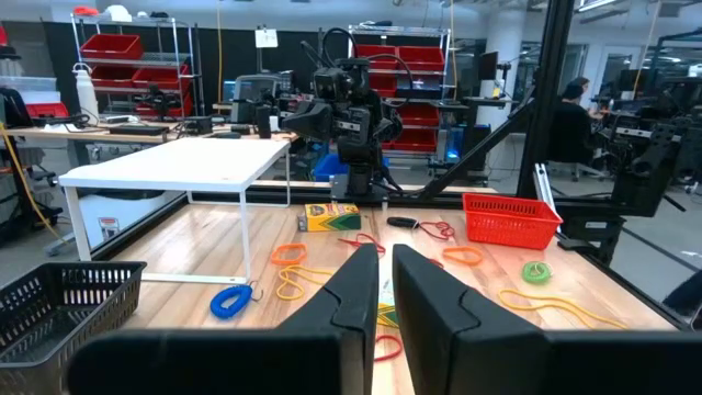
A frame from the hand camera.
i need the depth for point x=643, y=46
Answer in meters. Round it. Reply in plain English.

Looks like 3.8 meters.

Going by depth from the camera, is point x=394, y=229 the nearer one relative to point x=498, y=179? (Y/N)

Y

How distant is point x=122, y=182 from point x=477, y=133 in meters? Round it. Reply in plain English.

Roughly 3.8 meters.

